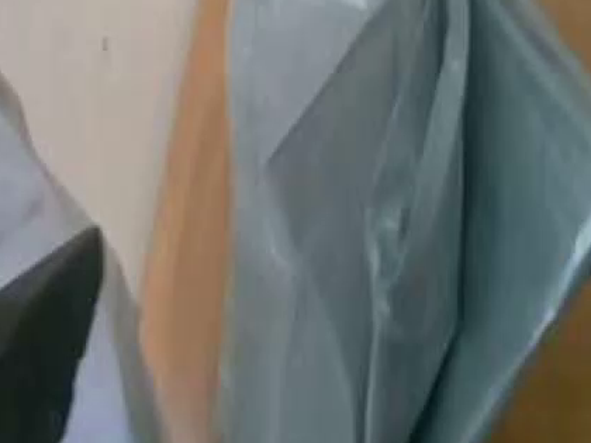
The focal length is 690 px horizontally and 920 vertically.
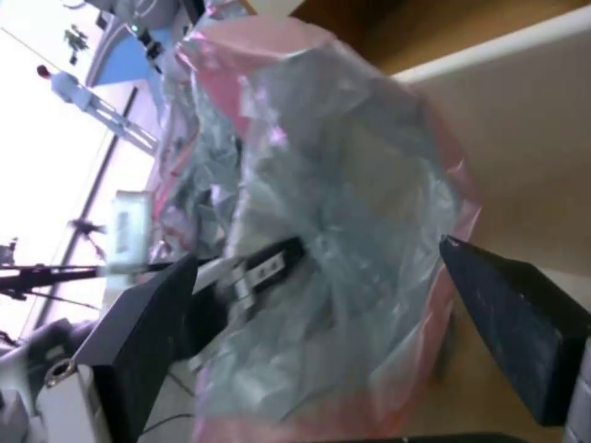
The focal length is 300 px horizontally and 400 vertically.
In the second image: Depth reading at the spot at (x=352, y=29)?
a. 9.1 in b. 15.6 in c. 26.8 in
c
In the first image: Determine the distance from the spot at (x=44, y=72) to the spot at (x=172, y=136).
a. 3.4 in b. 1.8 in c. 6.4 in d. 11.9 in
a
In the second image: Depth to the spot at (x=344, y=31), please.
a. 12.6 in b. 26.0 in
b
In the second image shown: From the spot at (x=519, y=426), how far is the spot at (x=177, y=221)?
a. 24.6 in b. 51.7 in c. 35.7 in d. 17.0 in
c
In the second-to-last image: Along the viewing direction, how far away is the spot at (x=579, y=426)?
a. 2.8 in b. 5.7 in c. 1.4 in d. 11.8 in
b
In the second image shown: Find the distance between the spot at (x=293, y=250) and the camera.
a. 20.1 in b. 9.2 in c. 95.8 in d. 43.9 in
b
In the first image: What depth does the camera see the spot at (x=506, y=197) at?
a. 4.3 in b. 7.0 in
a
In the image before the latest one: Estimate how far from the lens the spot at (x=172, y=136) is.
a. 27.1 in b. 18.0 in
b
